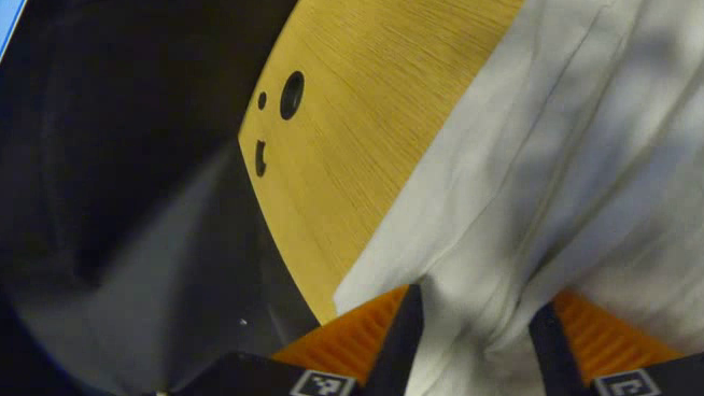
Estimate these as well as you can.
the point at (547, 330) distance to camera:
3.6 inches
farther item, the point at (636, 115) vs the point at (510, 163):
the point at (510, 163)
lens-to-point at (627, 224) distance:
3.7 inches
